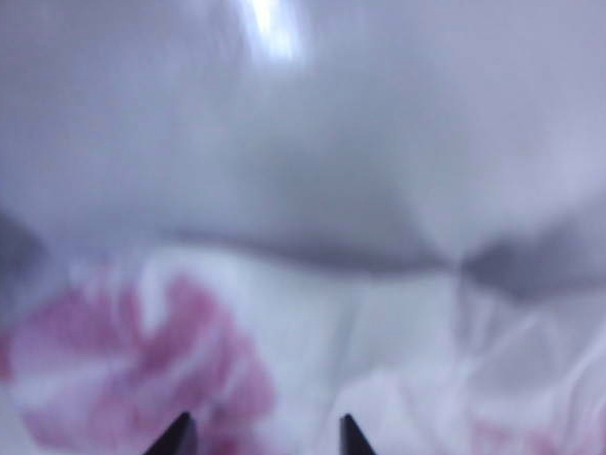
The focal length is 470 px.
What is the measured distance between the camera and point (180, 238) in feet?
0.46

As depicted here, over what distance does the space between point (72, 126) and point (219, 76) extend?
0.04m

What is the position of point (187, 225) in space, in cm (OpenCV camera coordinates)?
(-3.4, -0.1, 13.8)

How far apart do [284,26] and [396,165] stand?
46mm

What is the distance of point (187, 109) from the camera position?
0.13 meters

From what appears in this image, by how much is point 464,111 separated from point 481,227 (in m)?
0.03

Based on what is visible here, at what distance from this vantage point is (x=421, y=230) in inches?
5.18

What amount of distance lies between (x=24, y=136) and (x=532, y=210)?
14.2cm

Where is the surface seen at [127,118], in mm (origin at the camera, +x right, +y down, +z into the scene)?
(-48, -30, 130)

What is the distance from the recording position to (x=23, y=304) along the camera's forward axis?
0.494 ft

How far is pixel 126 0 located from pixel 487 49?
91 mm

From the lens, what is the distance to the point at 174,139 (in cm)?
13.0

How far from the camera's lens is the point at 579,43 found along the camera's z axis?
112 mm

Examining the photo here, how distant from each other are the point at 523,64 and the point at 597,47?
0.056ft

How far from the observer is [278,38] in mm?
119

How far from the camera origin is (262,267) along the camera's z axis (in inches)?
5.51

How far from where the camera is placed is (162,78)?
125mm

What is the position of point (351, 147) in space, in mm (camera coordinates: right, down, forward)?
(13, -22, 126)
